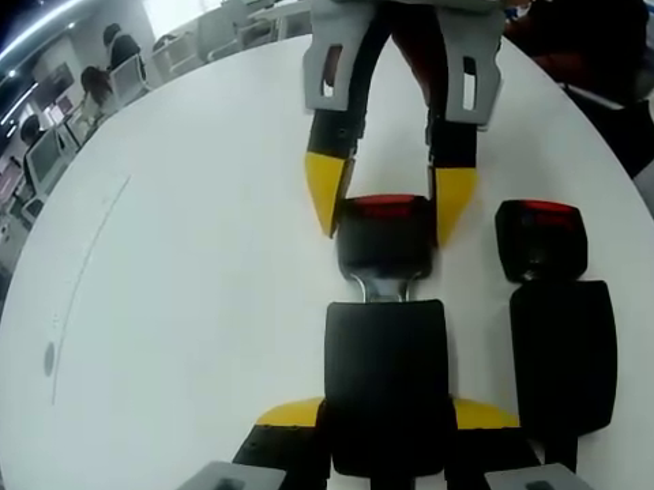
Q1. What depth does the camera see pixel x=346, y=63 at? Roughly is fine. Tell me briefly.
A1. 13 centimeters from the camera.

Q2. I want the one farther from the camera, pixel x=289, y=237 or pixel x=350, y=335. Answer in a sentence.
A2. It's pixel x=289, y=237.

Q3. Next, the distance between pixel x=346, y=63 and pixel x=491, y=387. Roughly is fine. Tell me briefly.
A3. Looks like 18 centimeters.

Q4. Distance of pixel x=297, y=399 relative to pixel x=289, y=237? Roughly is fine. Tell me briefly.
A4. About 10 centimeters.

